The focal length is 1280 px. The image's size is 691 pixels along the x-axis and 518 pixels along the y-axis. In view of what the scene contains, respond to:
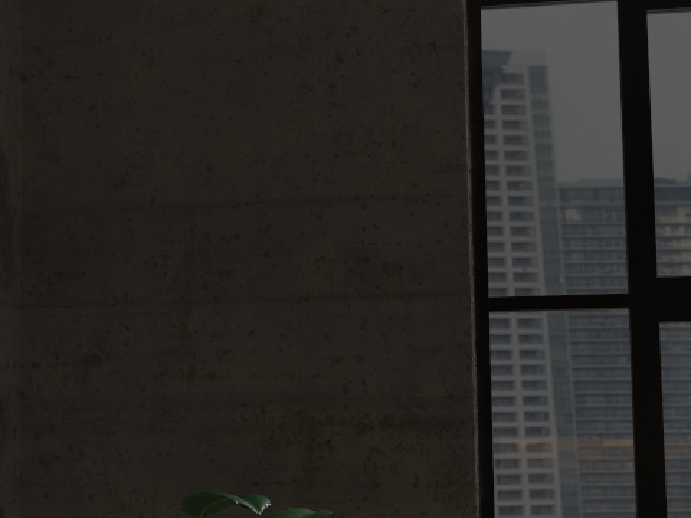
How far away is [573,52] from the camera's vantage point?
2644 millimetres

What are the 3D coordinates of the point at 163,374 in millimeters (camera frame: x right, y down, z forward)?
(-368, 234, 2551)

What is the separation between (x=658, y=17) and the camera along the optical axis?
8.66 feet

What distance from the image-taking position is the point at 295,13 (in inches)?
104

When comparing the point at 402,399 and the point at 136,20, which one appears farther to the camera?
the point at 136,20

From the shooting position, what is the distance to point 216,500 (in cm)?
189

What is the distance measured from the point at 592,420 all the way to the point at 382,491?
44 centimetres

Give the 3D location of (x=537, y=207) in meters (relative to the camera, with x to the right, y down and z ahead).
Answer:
(0.38, -0.10, 2.61)

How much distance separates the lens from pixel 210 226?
259 cm

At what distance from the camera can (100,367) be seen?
2.57 m

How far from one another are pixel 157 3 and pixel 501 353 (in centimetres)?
101

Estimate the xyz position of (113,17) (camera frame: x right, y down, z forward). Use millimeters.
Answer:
(-486, -503, 2670)

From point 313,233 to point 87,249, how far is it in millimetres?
468

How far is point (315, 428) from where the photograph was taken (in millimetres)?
2508

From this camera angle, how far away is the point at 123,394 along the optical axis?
2.55 metres

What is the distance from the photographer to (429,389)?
8.20ft

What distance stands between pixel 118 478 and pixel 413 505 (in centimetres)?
59

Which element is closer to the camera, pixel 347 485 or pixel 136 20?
pixel 347 485

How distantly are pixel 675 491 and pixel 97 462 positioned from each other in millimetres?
1140

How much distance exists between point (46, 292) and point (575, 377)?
1.08m
